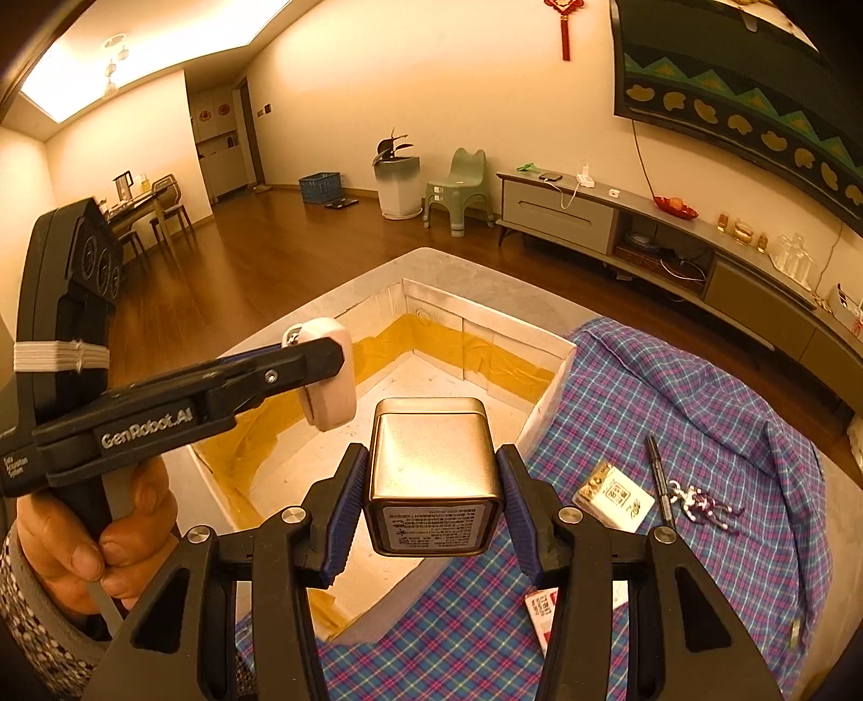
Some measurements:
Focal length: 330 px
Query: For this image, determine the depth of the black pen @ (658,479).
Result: 28.2 centimetres.
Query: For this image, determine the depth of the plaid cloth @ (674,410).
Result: 35.6 centimetres.
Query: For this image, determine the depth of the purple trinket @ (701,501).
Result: 24.7 centimetres.
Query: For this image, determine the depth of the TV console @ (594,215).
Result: 123.6 centimetres.
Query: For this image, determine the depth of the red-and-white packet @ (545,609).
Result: 20.3 centimetres.
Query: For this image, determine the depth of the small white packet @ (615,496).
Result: 26.4 centimetres.
